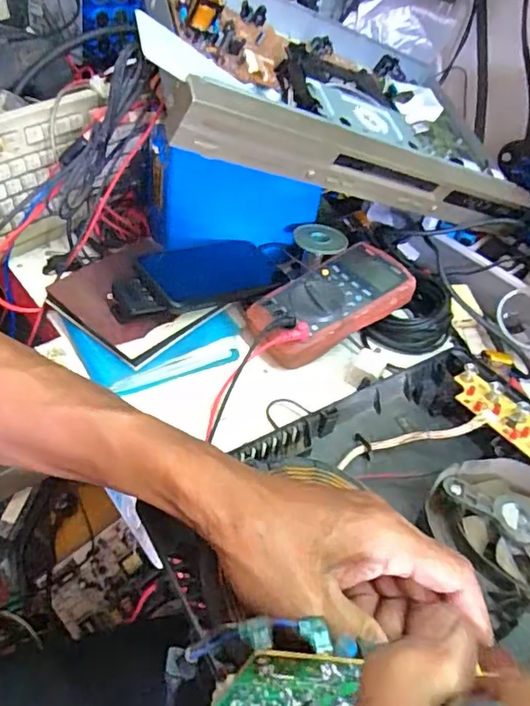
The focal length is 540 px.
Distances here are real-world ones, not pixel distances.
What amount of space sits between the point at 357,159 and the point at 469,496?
282 mm

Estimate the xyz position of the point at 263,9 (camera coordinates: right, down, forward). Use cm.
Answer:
(-0.4, -38.9, 55.8)

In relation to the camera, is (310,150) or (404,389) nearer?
(310,150)

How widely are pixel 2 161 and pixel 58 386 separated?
0.329 m

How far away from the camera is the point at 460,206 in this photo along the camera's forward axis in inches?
21.92

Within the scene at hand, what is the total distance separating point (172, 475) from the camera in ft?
1.006

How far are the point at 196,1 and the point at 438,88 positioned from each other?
0.376m

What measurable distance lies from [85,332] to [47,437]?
189 mm

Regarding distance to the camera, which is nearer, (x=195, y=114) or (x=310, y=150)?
(x=195, y=114)

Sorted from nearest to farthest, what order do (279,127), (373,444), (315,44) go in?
(279,127) → (373,444) → (315,44)

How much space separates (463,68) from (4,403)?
0.711m

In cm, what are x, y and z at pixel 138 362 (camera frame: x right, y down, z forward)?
(-11.5, 0.4, 47.5)

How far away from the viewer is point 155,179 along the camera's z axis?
62.6 centimetres

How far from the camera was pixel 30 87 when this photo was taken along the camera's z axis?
2.160 feet

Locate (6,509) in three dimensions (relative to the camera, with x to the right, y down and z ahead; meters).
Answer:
(-0.359, 0.207, 0.750)

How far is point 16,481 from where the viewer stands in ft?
2.454

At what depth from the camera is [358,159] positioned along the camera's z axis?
1.529ft

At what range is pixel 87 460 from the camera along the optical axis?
32.0 centimetres

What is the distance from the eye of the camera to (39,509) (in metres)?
0.774

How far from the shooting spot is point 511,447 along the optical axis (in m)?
0.473

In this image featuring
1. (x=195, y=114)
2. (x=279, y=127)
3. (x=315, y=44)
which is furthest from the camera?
(x=315, y=44)
